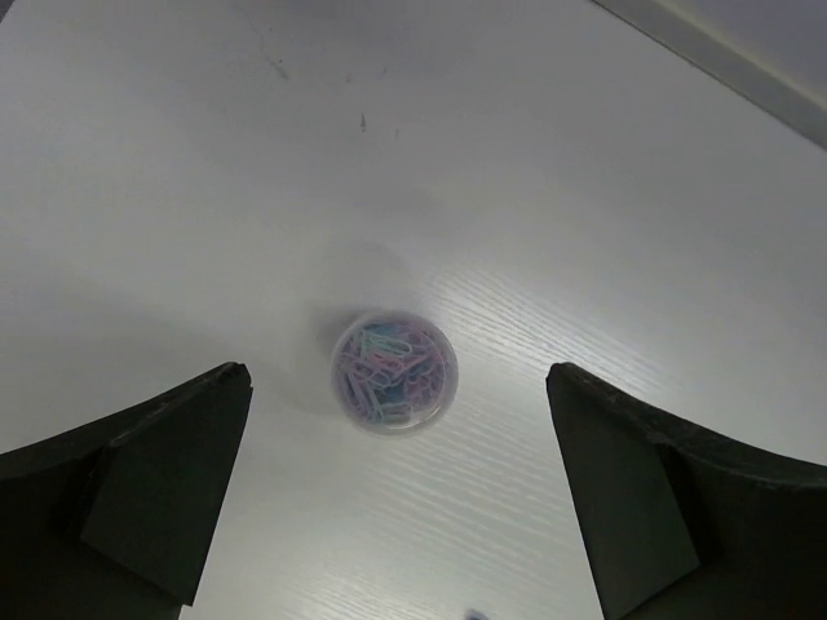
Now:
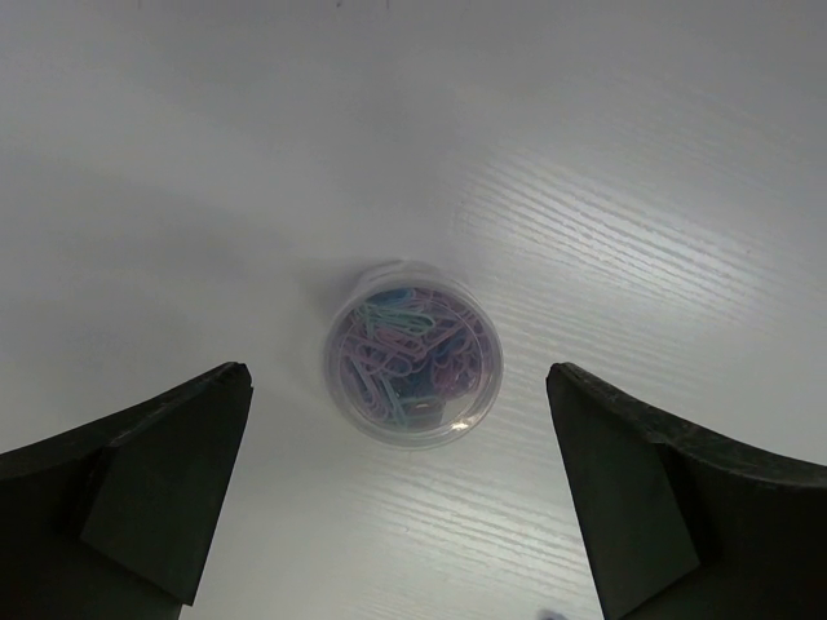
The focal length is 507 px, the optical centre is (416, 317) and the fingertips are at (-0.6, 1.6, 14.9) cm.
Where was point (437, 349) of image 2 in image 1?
[410, 370]
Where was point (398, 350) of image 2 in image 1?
[382, 368]
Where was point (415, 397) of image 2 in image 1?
[391, 403]
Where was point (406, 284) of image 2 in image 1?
[394, 318]
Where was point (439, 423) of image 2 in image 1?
[407, 423]
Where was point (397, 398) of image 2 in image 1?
[378, 403]
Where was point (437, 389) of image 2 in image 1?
[408, 398]
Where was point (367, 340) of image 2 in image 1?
[360, 359]
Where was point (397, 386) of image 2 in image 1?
[378, 394]
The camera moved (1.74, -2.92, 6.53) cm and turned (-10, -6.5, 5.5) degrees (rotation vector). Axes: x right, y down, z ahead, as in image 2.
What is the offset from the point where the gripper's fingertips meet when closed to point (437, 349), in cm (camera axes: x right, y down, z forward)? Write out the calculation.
Match in image 1: (410, 370)
Lens distortion: small
With the camera's turn undone = (410, 370) rotated by (10, 6.5, -5.5) degrees = (469, 279)
Shift in y = 279 - 349 = -70 px
Pixels from centre = 279 - 317 = -38 px
Depth = (focal length × move down - pixels from centre × move ahead) / shift = (507 × (-2.92) - (-38) × 6.53) / (-70) = (-1480.44 - (-248.14)) / (-70) = -1232.3 / (-70) = 17.6 cm
Right of the camera = (x - centre x) × depth / focal length = (437 - 416) × 17.6 / 507 = 0.7 cm
Down from the camera = (y - centre y) × depth / focal length = (349 - 317) × 17.6 / 507 = 1.1 cm
From the fingertips = (right, down, depth) - fingertips = (0.7, 1.1, 17.6) - (-0.6, 1.6, 14.9) = (1.3, -0.5, 2.7) cm
Is that point where the fingertips would close? no
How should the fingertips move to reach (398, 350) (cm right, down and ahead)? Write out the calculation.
Match in image 1: (382, 368)
Lens distortion: small
With the camera's turn undone = (382, 368) rotated by (10, 6.5, -5.5) degrees = (440, 280)
Shift in y = 280 - 350 = -70 px
Pixels from centre = 280 - 317 = -37 px
Depth = (focal length × move down - pixels from centre × move ahead) / shift = (507 × (-2.92) - (-37) × 6.53) / (-70) = (-1480.44 - (-241.61)) / (-70) = -1238.83 / (-70) = 17.7 cm
Right of the camera = (x - centre x) × depth / focal length = (398 - 416) × 17.7 / 507 = -0.6 cm
Down from the camera = (y - centre y) × depth / focal length = (350 - 317) × 17.7 / 507 = 1.2 cm
From the fingertips = (right, down, depth) - fingertips = (-0.6, 1.2, 17.7) - (-0.6, 1.6, 14.9) = (0.0, -0.4, 2.8) cm
Is that point where the fingertips would close? no
